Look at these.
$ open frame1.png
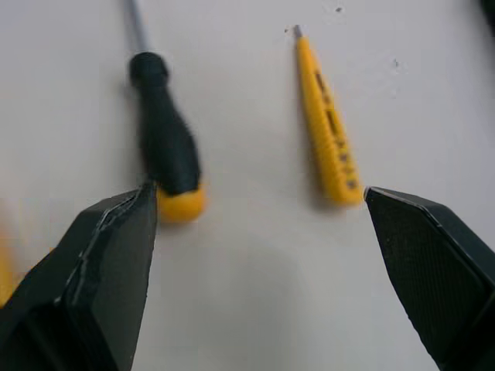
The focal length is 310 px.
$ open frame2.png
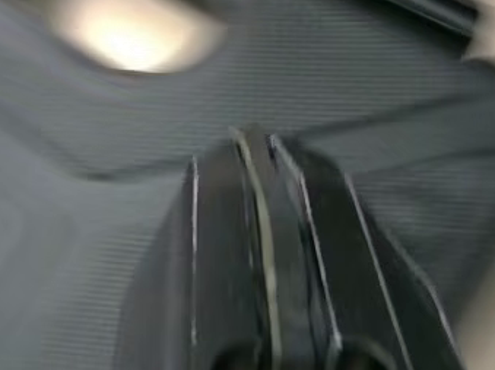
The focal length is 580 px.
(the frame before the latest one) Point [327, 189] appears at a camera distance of 153 mm.
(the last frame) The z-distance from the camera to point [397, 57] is 127 mm.
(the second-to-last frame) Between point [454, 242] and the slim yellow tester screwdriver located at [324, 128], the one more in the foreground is point [454, 242].
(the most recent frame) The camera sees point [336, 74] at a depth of 126 mm.
